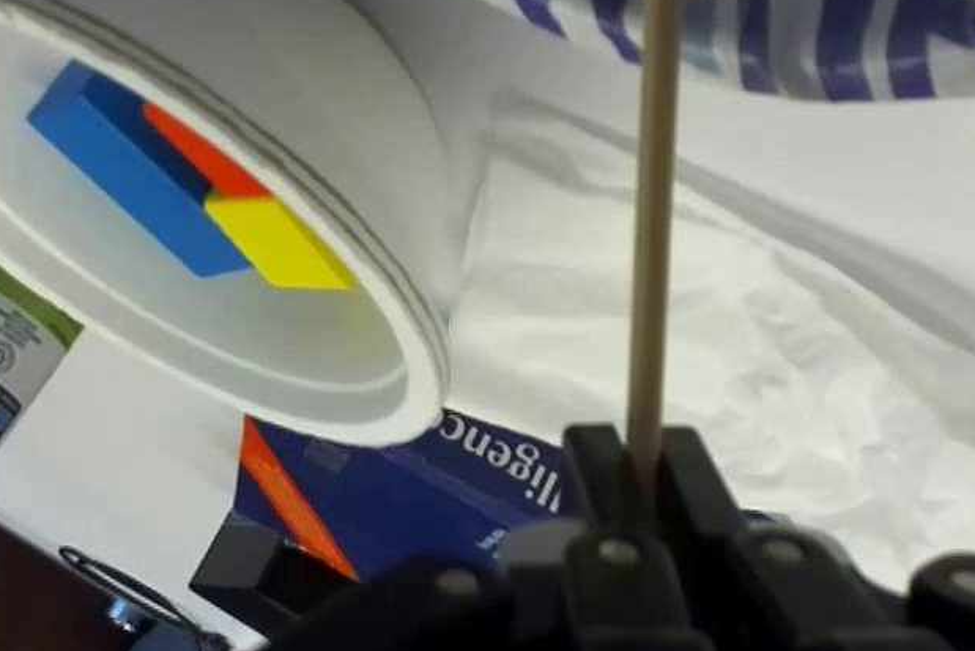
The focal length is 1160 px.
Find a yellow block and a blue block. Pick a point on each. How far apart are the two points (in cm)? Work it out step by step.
Yellow block: at (293, 260), depth ≈ 27.5 cm
Blue block: at (76, 114), depth ≈ 26.8 cm
Offset across the image ≈ 6.0 cm
Depth offset = 27.5 - 26.8 = 0.7 cm
Total distance = sqrt(offset across the image^2 + depth offset^2) = sqrt(6.0^2 + 0.7^2) = 6.0 cm
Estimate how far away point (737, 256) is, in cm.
25.2
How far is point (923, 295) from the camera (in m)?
0.242
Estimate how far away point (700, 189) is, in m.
0.245
